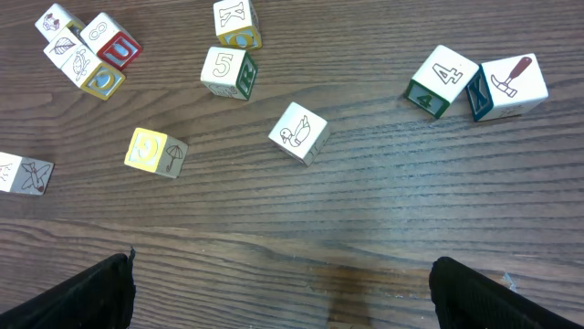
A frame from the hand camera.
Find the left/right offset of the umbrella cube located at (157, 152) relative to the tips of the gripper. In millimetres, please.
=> left: 98 mm
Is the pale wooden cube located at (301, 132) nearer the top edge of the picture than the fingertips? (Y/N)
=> Y
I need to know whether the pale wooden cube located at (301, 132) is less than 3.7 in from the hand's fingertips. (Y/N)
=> N
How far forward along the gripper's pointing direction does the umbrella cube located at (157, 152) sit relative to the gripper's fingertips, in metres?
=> around 0.129 m
